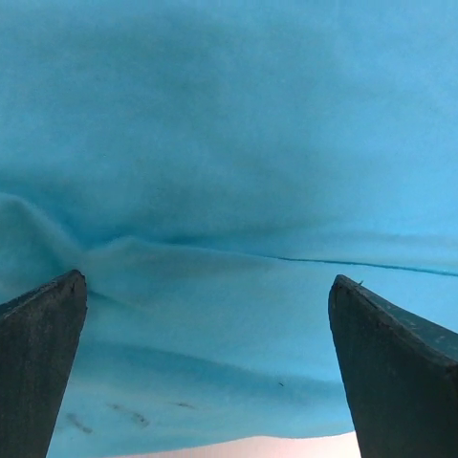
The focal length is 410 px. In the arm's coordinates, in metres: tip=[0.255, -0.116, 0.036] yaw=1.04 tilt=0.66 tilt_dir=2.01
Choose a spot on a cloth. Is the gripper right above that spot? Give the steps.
Cloth: at (220, 152)
Going straight down, the gripper lands at: (183, 253)
Gap right in the image ≈ 0.014 m
Gap up in the image ≈ 0.042 m
Image right, in the arm's axes = (cos(yaw), sin(yaw)) = (cos(1.04), sin(1.04)) = (0.506, 0.862)
Image up, in the arm's axes = (-sin(yaw), cos(yaw)) = (-0.862, 0.506)
Move = gap right × image right + gap up × image up = 0.014 × (0.506, 0.862) + 0.042 × (-0.862, 0.506) = (-0.029, 0.033) m
New position = tip + move = (0.255, -0.116) + (-0.029, 0.033) = (0.226, -0.083) m
Length of the move = √((-0.029)² + 0.033²) = 0.044 m
Lined up (within 0.02 m)? 0.044 ≥ 0.02, so no
